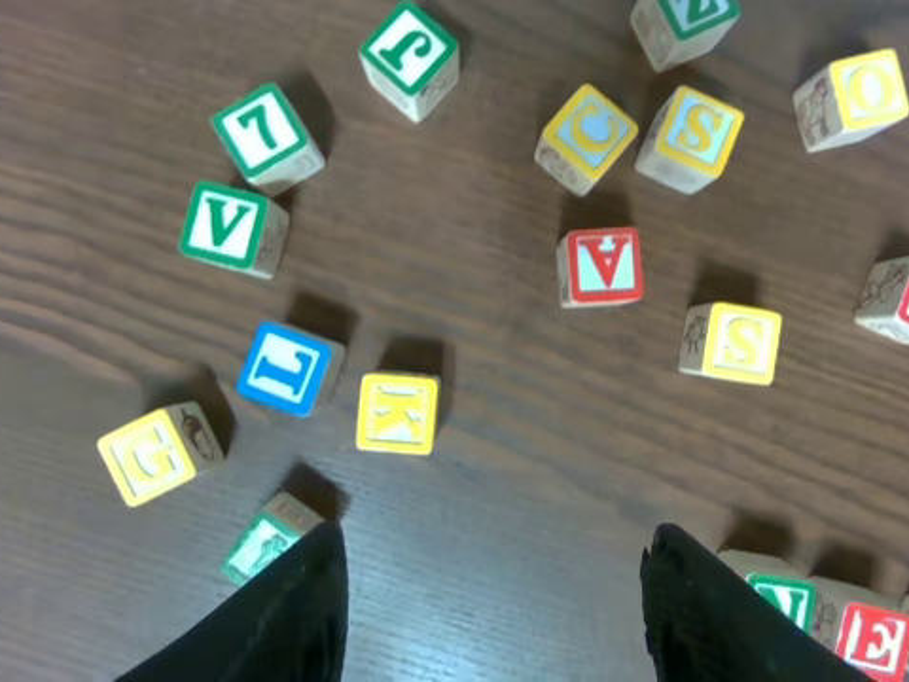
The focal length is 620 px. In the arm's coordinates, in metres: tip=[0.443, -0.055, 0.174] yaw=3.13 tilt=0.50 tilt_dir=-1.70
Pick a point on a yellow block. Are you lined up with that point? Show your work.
Yellow block: at (396, 415)
Going straight down, the gripper lands at: (462, 432)
Error right in the picture ≈ -0.027 m
Error up in the picture ≈ 0.010 m
Picture right, in the arm's axes = (cos(yaw), sin(yaw)) = (cos(3.13), sin(3.13)) = (-1.000, 0.012)
Picture up, in the arm's axes = (-sin(yaw), cos(yaw)) = (-0.012, -1.000)
Move = error right × picture right + error up × picture up = -0.027 × (-1.000, 0.012) + 0.010 × (-0.012, -1.000) = (0.027, -0.010) m
New position = tip + move = (0.443, -0.055) + (0.027, -0.010) = (0.470, -0.065) m
Length of the move = √(0.027² + (-0.010)²) = 0.029 m
Lined up (within 0.02 m)? 0.029 ≥ 0.02, so no
